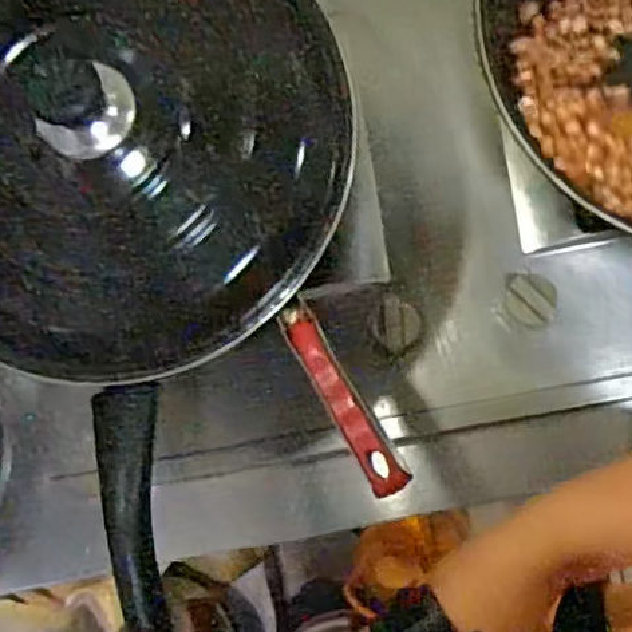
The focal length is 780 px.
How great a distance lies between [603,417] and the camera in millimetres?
584

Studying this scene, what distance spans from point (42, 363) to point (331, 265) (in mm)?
213

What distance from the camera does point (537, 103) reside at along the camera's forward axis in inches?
19.22

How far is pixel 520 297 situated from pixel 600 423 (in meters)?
0.119

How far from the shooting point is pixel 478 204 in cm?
62.9

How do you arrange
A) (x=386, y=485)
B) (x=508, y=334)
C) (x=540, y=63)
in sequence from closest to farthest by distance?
(x=386, y=485) < (x=540, y=63) < (x=508, y=334)

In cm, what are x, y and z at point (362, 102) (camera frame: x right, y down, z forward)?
(4.6, -17.1, 67.1)

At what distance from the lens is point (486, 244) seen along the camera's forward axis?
2.033 feet

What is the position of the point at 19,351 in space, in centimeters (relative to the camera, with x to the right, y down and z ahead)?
(-17.5, 2.7, 53.7)

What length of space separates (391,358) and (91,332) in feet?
0.701

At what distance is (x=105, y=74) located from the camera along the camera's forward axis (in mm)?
514

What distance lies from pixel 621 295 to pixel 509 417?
0.131m

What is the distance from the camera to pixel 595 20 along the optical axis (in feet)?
1.784

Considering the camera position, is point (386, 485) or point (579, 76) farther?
point (579, 76)

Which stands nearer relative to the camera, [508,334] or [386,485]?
[386,485]

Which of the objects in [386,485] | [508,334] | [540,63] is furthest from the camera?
[508,334]

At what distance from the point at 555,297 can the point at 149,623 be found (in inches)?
14.40

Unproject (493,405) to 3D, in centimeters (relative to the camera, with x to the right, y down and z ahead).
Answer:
(14.4, 7.2, 60.6)

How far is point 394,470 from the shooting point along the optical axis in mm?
464

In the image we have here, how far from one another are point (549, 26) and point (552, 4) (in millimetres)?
16

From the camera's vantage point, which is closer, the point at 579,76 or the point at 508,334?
the point at 579,76

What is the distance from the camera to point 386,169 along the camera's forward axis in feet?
2.158

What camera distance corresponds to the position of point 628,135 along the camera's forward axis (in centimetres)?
48.6
